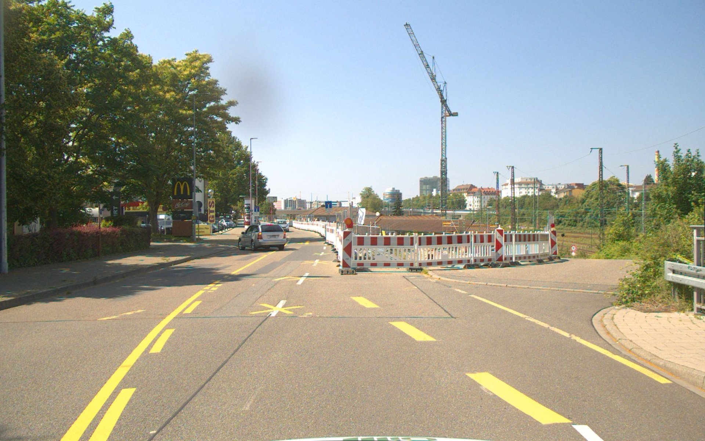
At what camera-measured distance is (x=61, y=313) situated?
10.2m

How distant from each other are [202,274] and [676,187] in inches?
881

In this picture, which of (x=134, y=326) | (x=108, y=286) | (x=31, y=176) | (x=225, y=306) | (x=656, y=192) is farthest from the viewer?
(x=656, y=192)

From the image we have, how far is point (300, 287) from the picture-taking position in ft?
43.7

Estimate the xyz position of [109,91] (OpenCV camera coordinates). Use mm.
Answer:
(-14646, -7047, 34878)

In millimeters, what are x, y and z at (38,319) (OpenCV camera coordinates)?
(-5189, 1582, 9621)

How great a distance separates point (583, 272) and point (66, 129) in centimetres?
1621

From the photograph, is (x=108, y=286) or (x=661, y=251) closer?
(x=661, y=251)

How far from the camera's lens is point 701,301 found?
9.11 meters

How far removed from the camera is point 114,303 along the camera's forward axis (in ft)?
37.6

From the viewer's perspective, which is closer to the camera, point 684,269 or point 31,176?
point 684,269

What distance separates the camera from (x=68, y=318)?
9.66m

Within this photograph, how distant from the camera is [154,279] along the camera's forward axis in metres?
16.4

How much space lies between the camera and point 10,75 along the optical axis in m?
16.9

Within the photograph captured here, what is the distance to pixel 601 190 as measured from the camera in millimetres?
79932

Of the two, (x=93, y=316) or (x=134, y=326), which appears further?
(x=93, y=316)

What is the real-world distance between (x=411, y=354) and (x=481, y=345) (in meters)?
1.05

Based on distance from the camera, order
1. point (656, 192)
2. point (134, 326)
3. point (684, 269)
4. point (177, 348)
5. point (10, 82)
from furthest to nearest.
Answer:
point (656, 192)
point (10, 82)
point (684, 269)
point (134, 326)
point (177, 348)

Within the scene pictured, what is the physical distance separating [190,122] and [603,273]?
3561cm

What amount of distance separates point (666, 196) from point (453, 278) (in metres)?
18.3

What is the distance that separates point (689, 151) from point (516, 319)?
2551cm

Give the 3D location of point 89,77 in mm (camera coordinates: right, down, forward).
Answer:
(-13561, -6690, 29903)

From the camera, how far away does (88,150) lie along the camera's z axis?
29.2 metres
